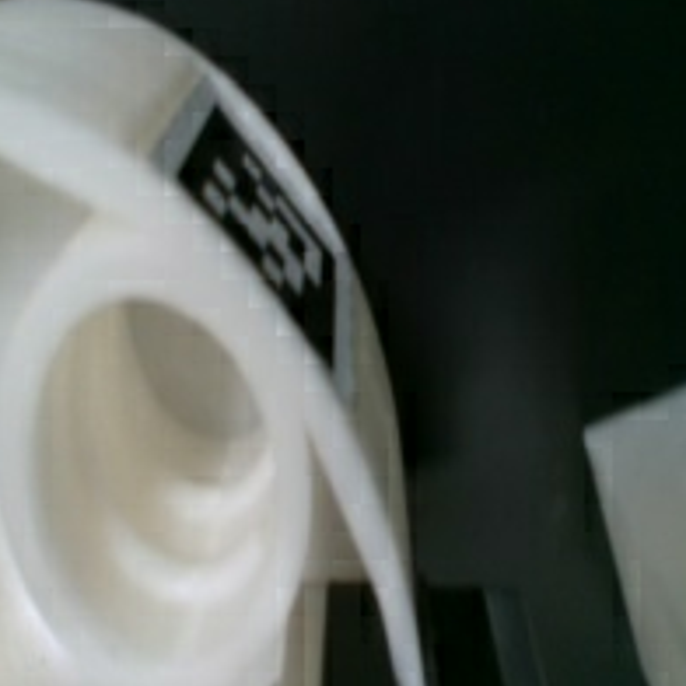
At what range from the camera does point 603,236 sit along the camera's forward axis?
86mm

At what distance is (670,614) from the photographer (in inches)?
2.86

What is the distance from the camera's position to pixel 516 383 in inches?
3.63

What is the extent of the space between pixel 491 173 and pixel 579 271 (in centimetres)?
1.8

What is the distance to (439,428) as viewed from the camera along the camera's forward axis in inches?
3.70

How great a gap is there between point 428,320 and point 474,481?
20 mm

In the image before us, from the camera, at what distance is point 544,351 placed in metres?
0.091

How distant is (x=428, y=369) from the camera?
0.300 feet

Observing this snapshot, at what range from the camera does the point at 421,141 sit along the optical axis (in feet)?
0.271

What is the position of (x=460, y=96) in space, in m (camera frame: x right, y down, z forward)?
(0.017, -0.021, 0.081)

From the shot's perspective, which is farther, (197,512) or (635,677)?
(635,677)

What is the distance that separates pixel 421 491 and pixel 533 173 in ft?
0.117

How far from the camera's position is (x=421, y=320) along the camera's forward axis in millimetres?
89

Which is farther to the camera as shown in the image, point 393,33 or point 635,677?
point 635,677

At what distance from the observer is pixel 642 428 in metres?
0.090

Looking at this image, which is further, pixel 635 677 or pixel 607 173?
pixel 635 677

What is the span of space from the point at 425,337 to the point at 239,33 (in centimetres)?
3.9

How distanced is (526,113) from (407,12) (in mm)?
20

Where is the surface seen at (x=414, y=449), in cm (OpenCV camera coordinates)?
(1.2, 1.0, 9.5)

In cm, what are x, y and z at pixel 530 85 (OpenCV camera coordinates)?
(2.8, -2.1, 8.1)
